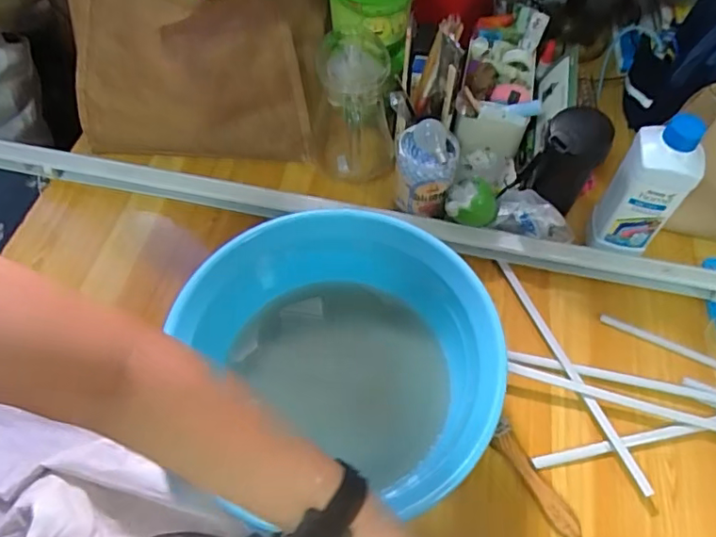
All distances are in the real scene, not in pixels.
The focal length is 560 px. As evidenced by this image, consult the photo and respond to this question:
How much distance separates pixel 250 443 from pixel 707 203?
28.51 inches

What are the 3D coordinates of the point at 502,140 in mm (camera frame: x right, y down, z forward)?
(216, -190, 816)

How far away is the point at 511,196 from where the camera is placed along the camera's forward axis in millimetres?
773

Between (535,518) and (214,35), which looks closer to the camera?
(535,518)

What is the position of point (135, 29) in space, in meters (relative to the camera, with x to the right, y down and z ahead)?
(-0.268, -0.290, 0.685)

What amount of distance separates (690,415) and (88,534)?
0.670 meters

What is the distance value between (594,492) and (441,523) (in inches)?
8.46

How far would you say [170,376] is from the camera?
14.40 inches

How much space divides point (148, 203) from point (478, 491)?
0.581m

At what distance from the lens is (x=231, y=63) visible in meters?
0.768

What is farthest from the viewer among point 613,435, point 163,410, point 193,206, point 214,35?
point 193,206

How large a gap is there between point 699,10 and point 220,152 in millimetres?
722

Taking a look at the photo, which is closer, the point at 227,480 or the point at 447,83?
the point at 227,480

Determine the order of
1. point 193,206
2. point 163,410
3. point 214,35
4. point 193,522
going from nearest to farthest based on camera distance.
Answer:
point 163,410 < point 193,522 < point 214,35 < point 193,206

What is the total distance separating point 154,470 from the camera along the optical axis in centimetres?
57.2

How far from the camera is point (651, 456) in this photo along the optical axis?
0.659 m

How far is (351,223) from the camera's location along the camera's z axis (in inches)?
26.62

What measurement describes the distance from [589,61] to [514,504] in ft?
2.657

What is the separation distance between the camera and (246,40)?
2.456 feet

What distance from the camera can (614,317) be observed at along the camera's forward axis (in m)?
0.754

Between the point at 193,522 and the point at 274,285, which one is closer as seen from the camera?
the point at 193,522

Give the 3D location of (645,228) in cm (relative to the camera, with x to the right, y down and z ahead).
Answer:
(38.9, -5.5, 73.7)

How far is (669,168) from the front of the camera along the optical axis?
657mm
